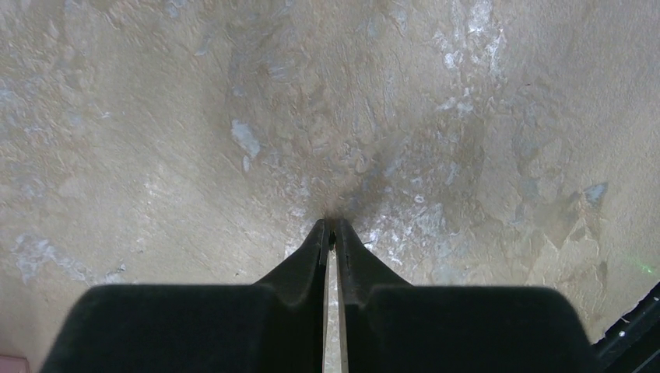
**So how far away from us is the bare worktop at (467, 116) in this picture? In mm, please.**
Maybe 133 millimetres.

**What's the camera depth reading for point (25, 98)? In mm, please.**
It's 132 millimetres away.

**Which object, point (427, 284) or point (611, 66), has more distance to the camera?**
The farther one is point (427, 284).

